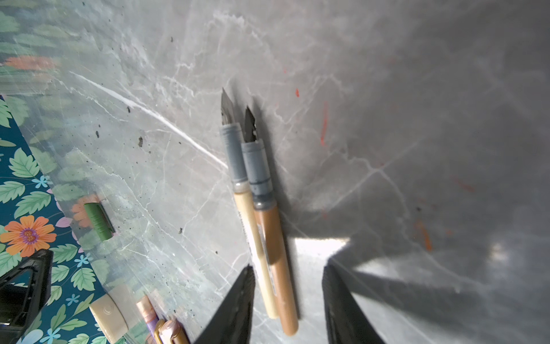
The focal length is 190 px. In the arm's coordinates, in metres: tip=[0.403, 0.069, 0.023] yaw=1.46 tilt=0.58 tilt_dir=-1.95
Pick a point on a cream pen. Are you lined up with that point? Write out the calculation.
Cream pen: at (253, 226)
Spot straight below the gripper: (296, 259)
Error right in the picture ≈ -0.019 m
Error up in the picture ≈ 0.020 m
Picture right, in the arm's axes = (cos(yaw), sin(yaw)) = (cos(1.46), sin(1.46)) = (0.111, 0.994)
Picture up, in the arm's axes = (-sin(yaw), cos(yaw)) = (-0.994, 0.111)
Move = error right * picture right + error up * picture up = -0.019 * (0.111, 0.994) + 0.020 * (-0.994, 0.111) = (-0.022, -0.017) m
New position = tip + move = (0.403, 0.069) + (-0.022, -0.017) = (0.381, 0.052) m
Distance to move = sqrt((-0.022)^2 + (-0.017)^2) = 0.028 m
Lined up (within 0.02 m)? 0.028 >= 0.02, so no
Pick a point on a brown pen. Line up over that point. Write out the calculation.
Brown pen: at (274, 238)
Spot straight below the gripper: (296, 259)
Error right in the picture ≈ -0.008 m
Error up in the picture ≈ 0.016 m
Picture right, in the arm's axes = (cos(yaw), sin(yaw)) = (cos(1.46), sin(1.46)) = (0.111, 0.994)
Picture up, in the arm's axes = (-sin(yaw), cos(yaw)) = (-0.994, 0.111)
Move = error right * picture right + error up * picture up = -0.008 * (0.111, 0.994) + 0.016 * (-0.994, 0.111) = (-0.017, -0.006) m
New position = tip + move = (0.403, 0.069) + (-0.017, -0.006) = (0.386, 0.063) m
Distance to move = sqrt((-0.017)^2 + (-0.006)^2) = 0.018 m
Lined up before moving (within 0.02 m)? 0.018 < 0.02, so yes
